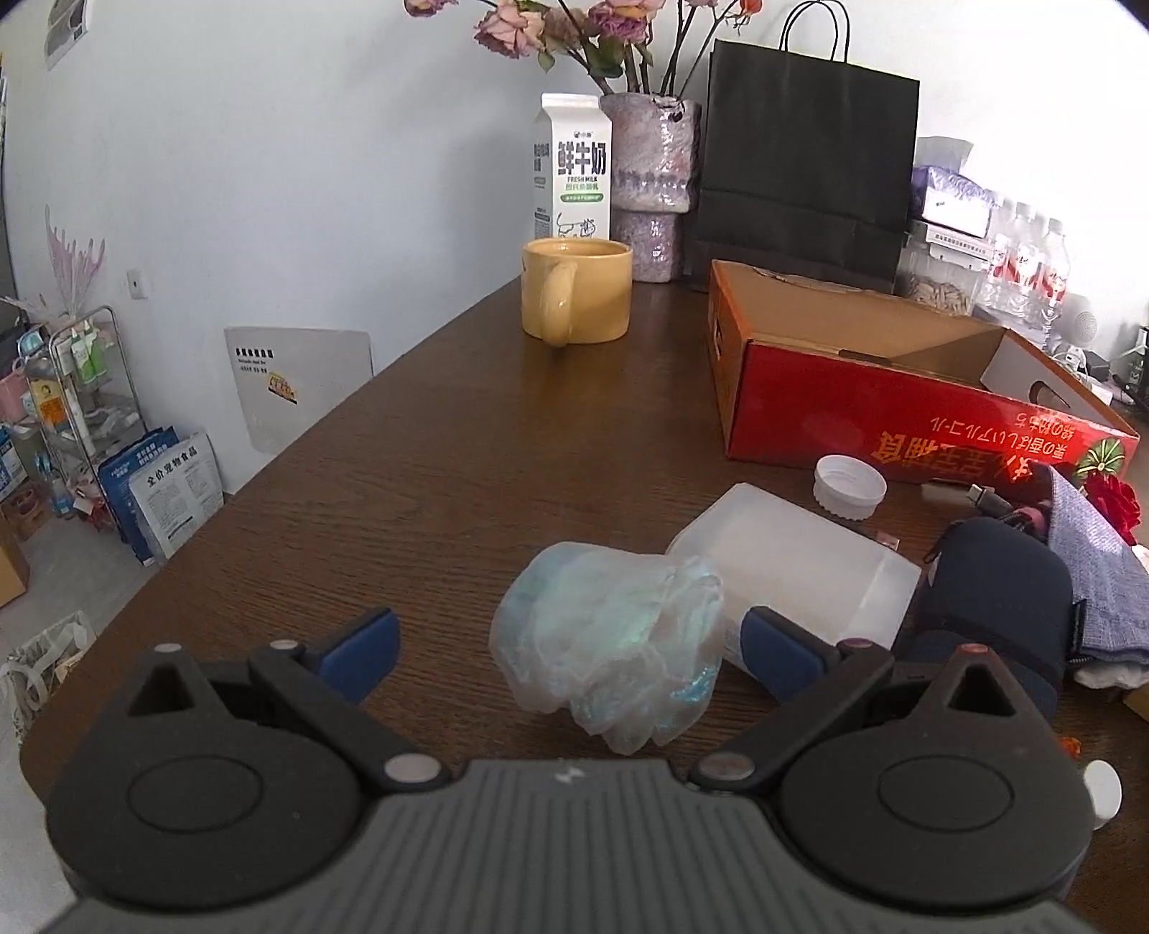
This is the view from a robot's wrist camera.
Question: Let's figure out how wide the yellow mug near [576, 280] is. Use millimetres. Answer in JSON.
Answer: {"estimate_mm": 92}

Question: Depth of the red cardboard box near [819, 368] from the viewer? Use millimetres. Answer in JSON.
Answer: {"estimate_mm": 250}

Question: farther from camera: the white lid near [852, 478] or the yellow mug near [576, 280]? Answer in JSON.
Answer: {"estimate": "yellow mug"}

